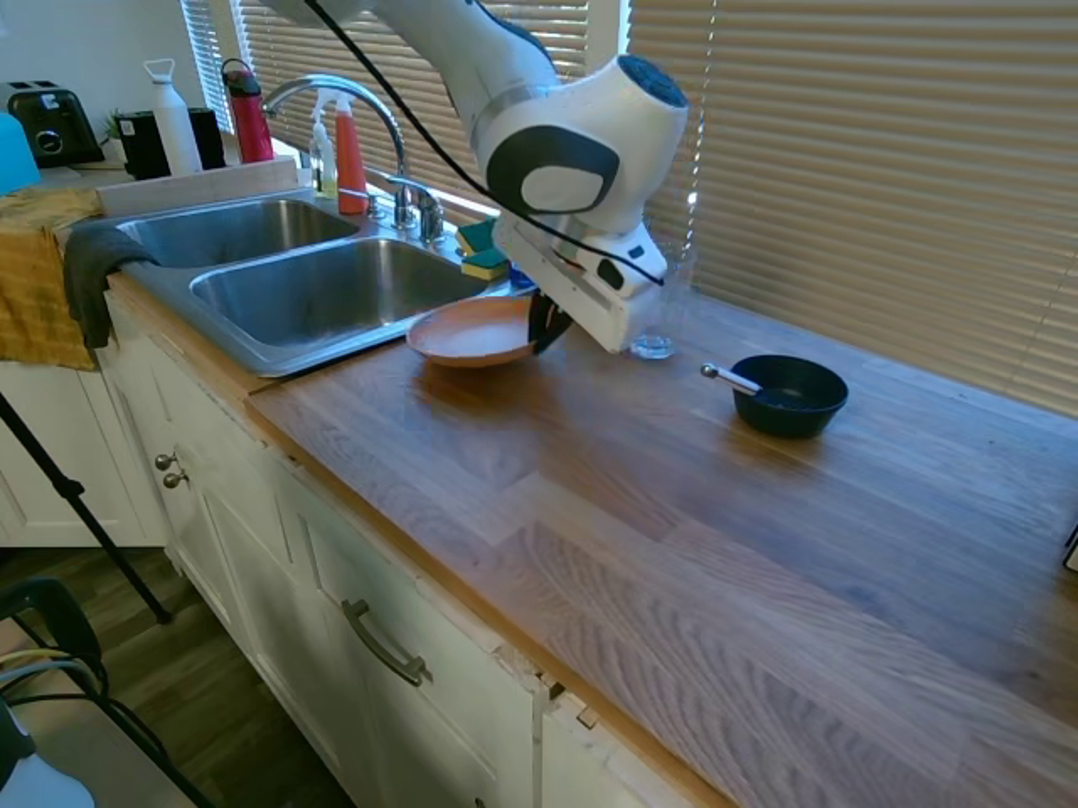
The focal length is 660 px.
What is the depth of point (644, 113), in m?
0.519
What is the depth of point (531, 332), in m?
0.771
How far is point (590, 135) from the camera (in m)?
0.517
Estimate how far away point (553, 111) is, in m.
0.507
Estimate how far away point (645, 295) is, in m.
0.647
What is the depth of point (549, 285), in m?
0.704
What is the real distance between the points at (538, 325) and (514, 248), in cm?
9.2
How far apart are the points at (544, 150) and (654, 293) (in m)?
0.205
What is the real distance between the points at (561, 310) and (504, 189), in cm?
21.0
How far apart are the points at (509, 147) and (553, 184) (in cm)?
4.5
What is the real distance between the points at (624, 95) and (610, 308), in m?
0.208
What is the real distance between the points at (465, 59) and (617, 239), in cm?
19.9
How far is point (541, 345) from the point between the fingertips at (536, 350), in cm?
2.9
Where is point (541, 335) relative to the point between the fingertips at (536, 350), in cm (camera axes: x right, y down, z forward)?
0.6, -1.4, -3.6
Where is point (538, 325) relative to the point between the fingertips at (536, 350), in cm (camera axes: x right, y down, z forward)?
0.2, -2.6, -4.0
